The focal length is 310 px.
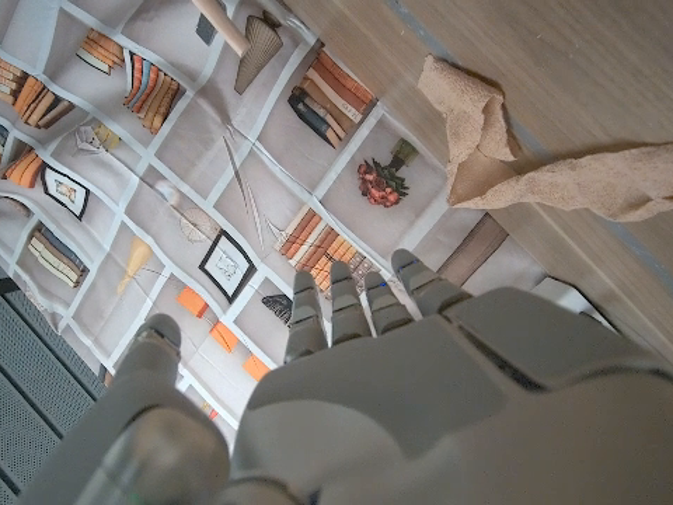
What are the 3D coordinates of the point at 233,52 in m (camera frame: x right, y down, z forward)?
(-0.200, -0.350, 0.582)

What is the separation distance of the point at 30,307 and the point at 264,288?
4.790 feet

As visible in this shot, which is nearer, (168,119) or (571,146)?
(571,146)

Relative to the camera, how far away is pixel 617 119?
0.221m

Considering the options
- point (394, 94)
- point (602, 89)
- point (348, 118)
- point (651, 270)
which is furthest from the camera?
point (348, 118)

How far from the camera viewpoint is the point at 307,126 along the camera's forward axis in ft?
1.899

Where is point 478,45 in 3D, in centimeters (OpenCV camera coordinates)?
(10.8, -14.7, 26.2)

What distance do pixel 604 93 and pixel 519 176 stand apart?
0.114 m

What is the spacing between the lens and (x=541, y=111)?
10.55 inches

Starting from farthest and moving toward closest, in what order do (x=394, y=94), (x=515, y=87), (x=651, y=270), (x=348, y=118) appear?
(x=348, y=118), (x=394, y=94), (x=651, y=270), (x=515, y=87)

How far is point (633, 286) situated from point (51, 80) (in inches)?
41.46

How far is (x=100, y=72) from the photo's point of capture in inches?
24.04

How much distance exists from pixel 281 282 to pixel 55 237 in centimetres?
57.4

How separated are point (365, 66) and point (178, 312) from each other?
56.3 cm

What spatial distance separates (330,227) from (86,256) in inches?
22.87

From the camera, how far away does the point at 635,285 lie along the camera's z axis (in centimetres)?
36.9

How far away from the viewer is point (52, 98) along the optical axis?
24.92 inches

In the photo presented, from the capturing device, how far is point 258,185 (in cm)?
60.2

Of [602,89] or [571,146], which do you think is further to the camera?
[571,146]

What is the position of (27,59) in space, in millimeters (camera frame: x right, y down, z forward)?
(-698, -401, 628)

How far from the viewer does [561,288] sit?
21.13 inches

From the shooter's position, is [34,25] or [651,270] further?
[34,25]

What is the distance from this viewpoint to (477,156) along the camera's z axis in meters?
0.354
